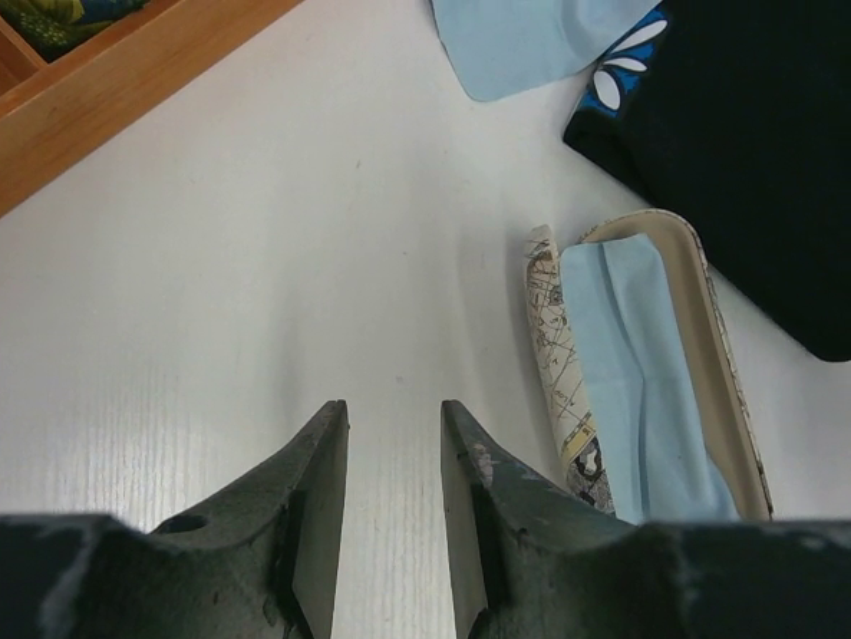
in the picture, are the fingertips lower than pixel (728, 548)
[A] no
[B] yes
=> A
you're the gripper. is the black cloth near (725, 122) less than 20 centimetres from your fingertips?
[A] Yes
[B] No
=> B
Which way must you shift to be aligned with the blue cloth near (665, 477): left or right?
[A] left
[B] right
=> B
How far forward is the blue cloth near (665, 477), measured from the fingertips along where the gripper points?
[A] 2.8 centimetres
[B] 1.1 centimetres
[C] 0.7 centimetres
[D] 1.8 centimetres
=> A
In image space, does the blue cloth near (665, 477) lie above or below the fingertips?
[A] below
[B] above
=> A
